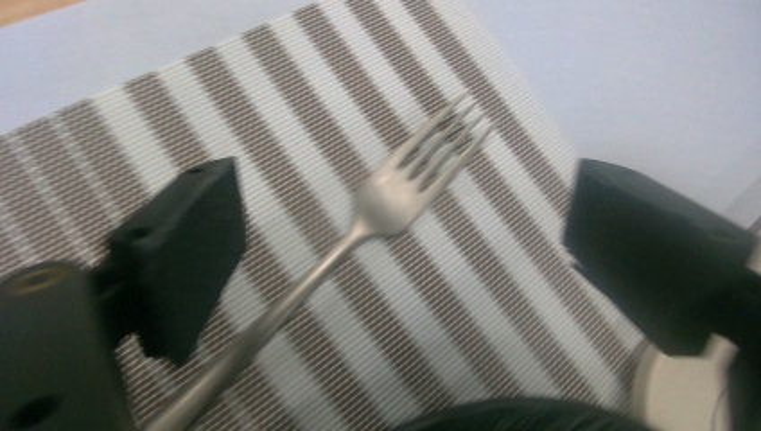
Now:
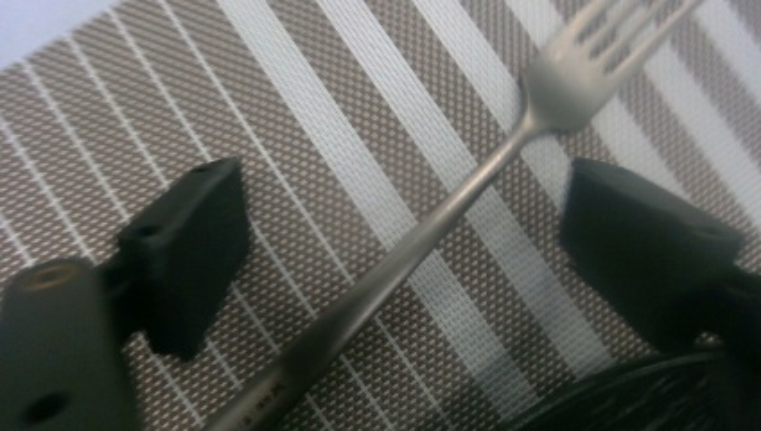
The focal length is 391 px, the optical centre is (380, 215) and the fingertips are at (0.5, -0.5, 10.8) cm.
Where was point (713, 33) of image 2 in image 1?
[496, 163]
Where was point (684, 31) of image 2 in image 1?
[476, 161]
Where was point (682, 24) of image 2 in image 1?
[474, 155]
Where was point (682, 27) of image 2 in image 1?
[474, 158]
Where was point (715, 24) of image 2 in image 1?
[497, 156]
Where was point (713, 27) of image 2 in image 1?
[496, 159]
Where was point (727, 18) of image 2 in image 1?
[505, 153]
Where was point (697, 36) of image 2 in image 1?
[485, 165]
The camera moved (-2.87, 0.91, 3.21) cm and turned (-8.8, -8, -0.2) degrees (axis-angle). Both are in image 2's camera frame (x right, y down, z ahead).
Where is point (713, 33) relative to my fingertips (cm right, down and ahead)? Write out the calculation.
Match in image 1: (496, 163)
Lens distortion: small
Corrected for the turn = (496, 163) rotated by (8.8, 8, 0.2) degrees = (564, 96)
Shift in x = 564 - 713 = -149 px
Pixels from centre = 564 - 380 = 184 px
Depth = (focal length · move right - pixels from centre · move ahead) / shift = (391 · (-2.87) - 184 · 3.21) / (-149) = (-1122.17 - 590.64) / (-149) = -1712.81 / (-149) = 11.5 cm
Right of the camera = (x - centre x) · depth / focal length = (713 - 380) · 11.5 / 391 = 9.8 cm
Down from the camera = (y - centre y) · depth / focal length = (33 - 215) · 11.5 / 391 = -5.4 cm
Offset = (right, down, depth) - fingertips = (9.8, -5.4, 11.5) - (0.5, -0.5, 10.8) = (9.3, -4.9, 0.7) cm
Is that point where the fingertips would close? no
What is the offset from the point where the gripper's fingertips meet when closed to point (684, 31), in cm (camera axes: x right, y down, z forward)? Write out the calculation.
Match in image 1: (476, 161)
Lens distortion: small
Corrected for the turn = (476, 161) rotated by (8.8, 8, 0.2) degrees = (541, 94)
Shift in x = 541 - 684 = -143 px
Pixels from centre = 541 - 380 = 161 px
Depth = (focal length · move right - pixels from centre · move ahead) / shift = (391 · (-2.87) - 161 · 3.21) / (-143) = (-1122.17 - 516.81) / (-143) = -1638.98 / (-143) = 11.5 cm
Right of the camera = (x - centre x) · depth / focal length = (684 - 380) · 11.5 / 391 = 8.9 cm
Down from the camera = (y - centre y) · depth / focal length = (31 - 215) · 11.5 / 391 = -5.4 cm
Offset = (right, down, depth) - fingertips = (8.9, -5.4, 11.5) - (0.5, -0.5, 10.8) = (8.4, -4.9, 0.7) cm
Is that point where the fingertips would close? no
